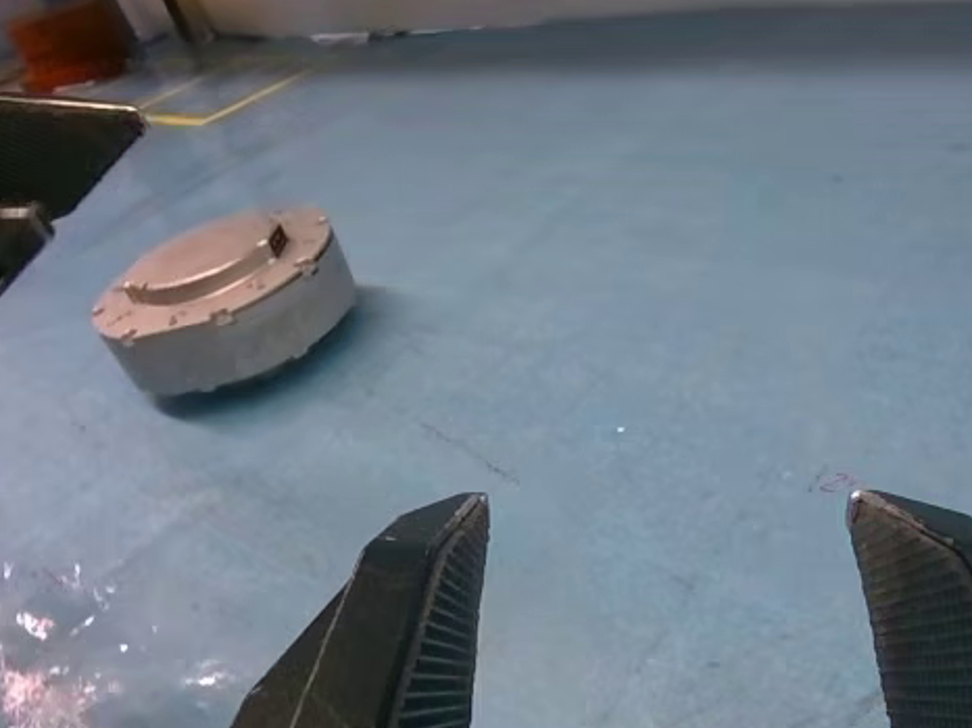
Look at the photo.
From where this photo was taken, how far away is the motor housing at x=226, y=303? Round it.
30 centimetres.
will need to grip the motor housing at x=226, y=303, how wide is it
Round it.
9 centimetres.
